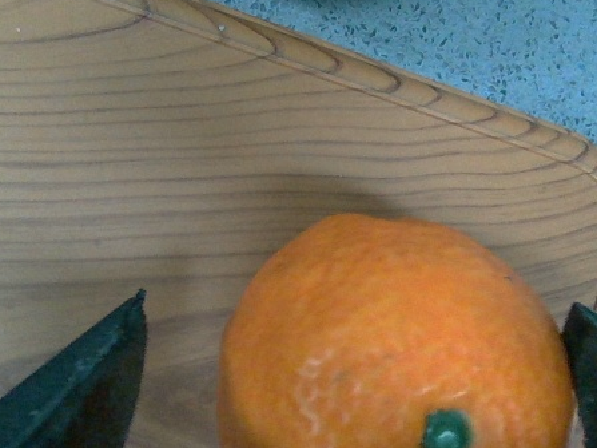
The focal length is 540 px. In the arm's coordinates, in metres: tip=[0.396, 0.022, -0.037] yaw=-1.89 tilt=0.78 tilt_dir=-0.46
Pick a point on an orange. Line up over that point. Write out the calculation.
Orange: at (393, 376)
Spot straight below the gripper: (352, 320)
Offset right in the image ≈ 0.001 m
Offset up in the image ≈ -0.009 m
Image right, in the arm's axes = (cos(yaw), sin(yaw)) = (cos(-1.89), sin(-1.89)) = (-0.314, -0.949)
Image up, in the arm's axes = (-sin(yaw), cos(yaw)) = (0.949, -0.314)
Move = offset right × image right + offset up × image up = 0.001 × (-0.314, -0.949) + (-0.009) × (0.949, -0.314) = (-0.009, 0.002) m
New position = tip + move = (0.396, 0.022) + (-0.009, 0.002) = (0.387, 0.024) m
Length of the move = √((-0.009)² + 0.002²) = 0.009 m
Lined up already (within 0.02 m)? 0.009 < 0.02, so yes
